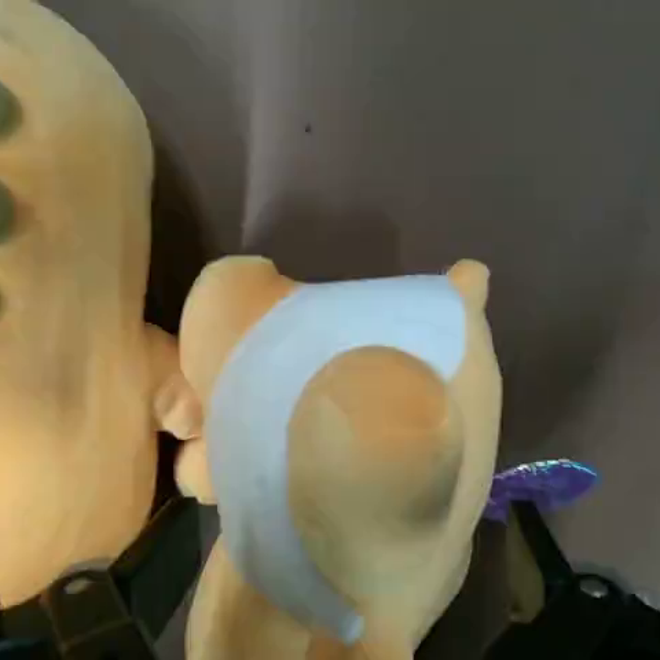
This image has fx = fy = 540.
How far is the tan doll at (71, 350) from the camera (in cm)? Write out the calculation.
Actual span ≈ 18.5 cm
Edges: (71, 29), (71, 565)
Span in pixels = 565 - 29 = 536 px
Depth = focal length × actual span / span in pixels = 540 × 18.5 / 536 = 18.6 cm
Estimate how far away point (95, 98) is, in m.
0.167
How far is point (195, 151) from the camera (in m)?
0.236
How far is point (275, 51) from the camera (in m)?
0.226
